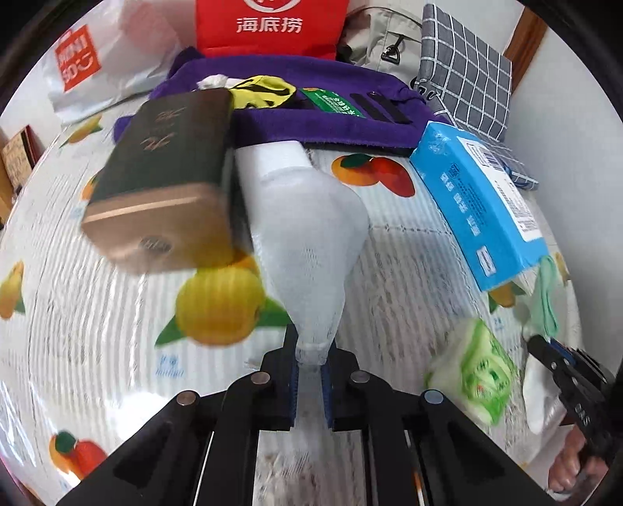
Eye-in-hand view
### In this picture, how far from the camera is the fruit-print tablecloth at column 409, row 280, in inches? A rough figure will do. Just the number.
6

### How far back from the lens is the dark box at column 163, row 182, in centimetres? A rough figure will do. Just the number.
9

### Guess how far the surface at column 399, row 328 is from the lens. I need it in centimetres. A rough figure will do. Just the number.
14

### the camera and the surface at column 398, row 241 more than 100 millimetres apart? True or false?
True.

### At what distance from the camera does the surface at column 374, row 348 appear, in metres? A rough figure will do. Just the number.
0.14

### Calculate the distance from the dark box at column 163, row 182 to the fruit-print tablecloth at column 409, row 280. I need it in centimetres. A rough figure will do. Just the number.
16

